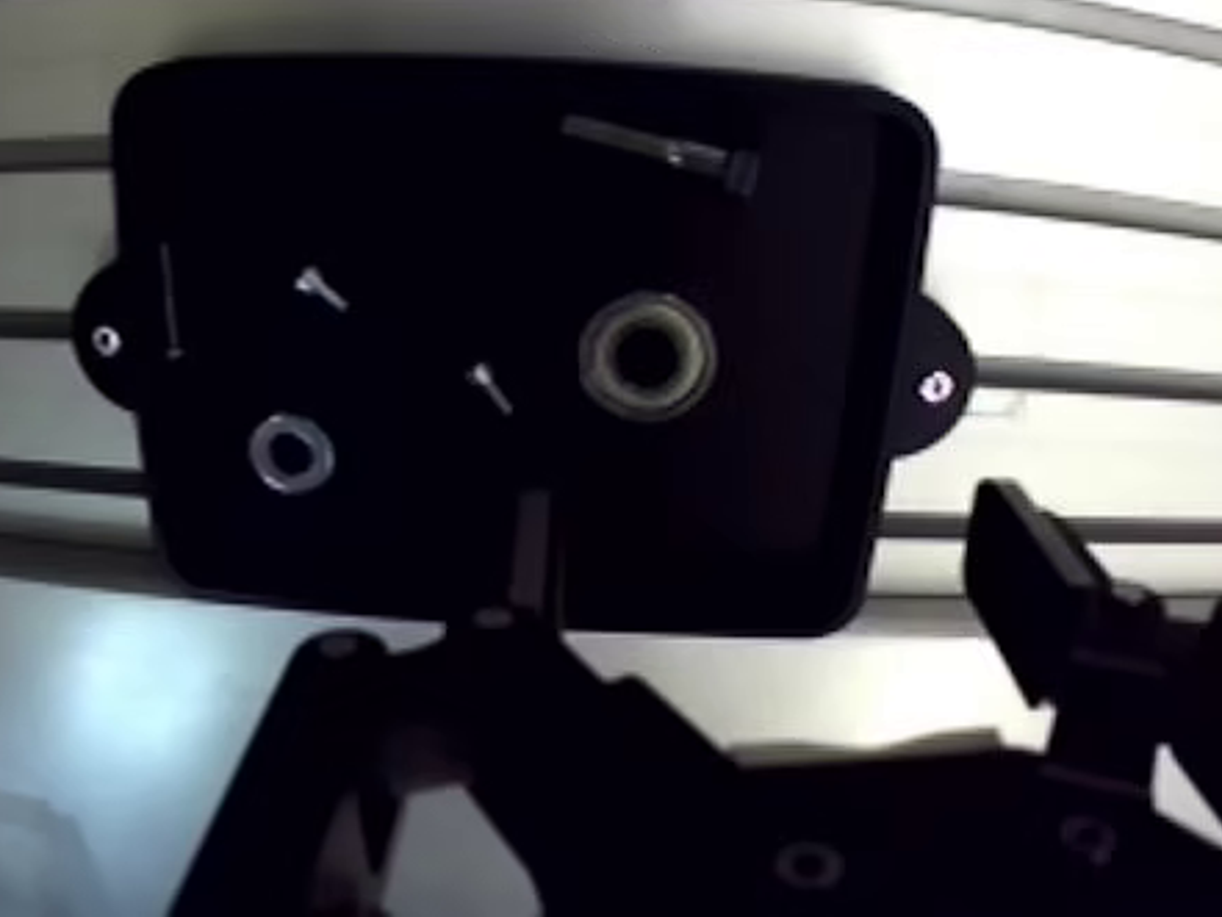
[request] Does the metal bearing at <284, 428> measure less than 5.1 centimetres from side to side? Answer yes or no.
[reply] yes
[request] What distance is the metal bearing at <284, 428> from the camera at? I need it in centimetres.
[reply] 27.9 centimetres
